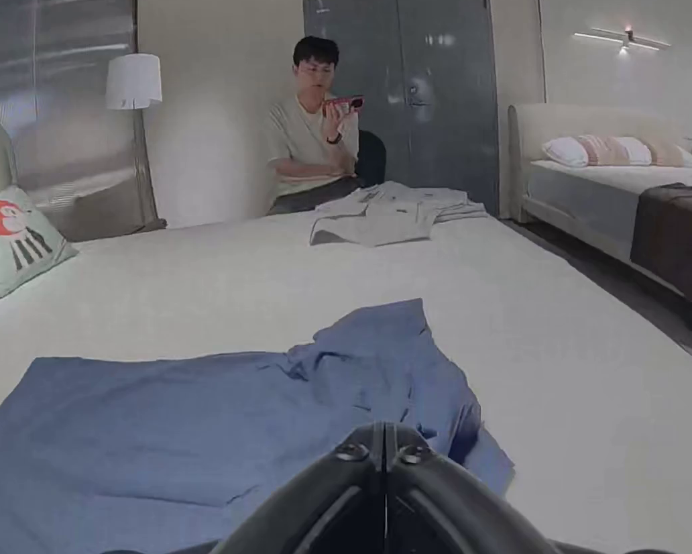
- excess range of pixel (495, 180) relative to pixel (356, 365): 2.5 m
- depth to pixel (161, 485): 0.3 m
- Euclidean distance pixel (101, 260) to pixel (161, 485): 1.0 m
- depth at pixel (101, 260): 1.1 m
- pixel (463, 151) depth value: 2.8 m
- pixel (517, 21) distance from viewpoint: 2.4 m
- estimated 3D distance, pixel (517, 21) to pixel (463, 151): 1.2 m
